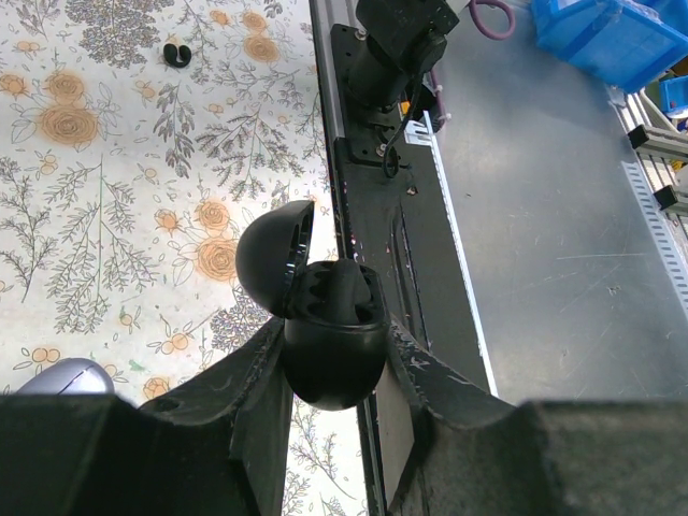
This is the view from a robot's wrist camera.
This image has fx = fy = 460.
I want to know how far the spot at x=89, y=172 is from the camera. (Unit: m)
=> The camera sees the spot at x=89, y=172 at a depth of 0.377 m.
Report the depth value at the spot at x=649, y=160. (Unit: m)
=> The distance between the lens and the spot at x=649, y=160 is 0.720 m.
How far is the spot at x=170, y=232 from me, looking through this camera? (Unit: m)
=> The spot at x=170, y=232 sits 0.382 m from the camera.
